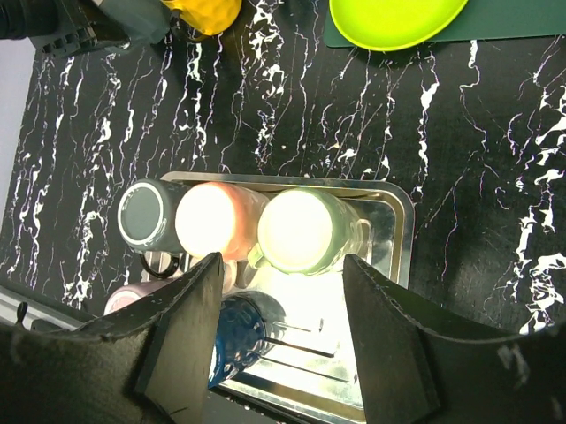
**Which way, up or down in the image, would the metal tray at (305, 375) have to slide to end up at the green mug?**
up

**Is the width of the green mug larger than 3 cm?**
yes

